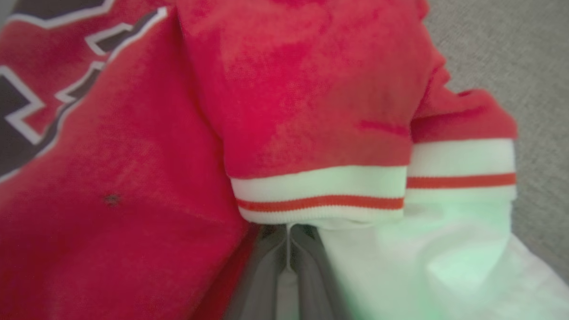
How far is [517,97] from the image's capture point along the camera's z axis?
92mm

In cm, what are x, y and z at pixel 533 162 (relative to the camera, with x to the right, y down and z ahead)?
(9.3, 0.1, 8.4)

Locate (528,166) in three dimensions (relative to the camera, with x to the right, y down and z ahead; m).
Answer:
(0.091, 0.003, 0.084)

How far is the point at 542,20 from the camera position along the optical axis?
10.4 cm

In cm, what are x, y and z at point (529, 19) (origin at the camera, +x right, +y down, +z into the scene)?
(11.6, -6.7, 10.5)

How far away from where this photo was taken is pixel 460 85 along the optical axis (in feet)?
0.316

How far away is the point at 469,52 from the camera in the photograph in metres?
0.101

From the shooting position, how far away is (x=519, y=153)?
0.086 m

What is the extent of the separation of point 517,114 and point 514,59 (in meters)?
0.028

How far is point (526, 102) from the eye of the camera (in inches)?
3.60

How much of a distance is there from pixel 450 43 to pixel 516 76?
3.0 centimetres

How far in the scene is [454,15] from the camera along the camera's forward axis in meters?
0.108

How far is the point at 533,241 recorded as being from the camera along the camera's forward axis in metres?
0.077

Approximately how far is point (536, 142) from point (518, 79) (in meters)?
0.029

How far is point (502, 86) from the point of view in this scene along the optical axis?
94 millimetres
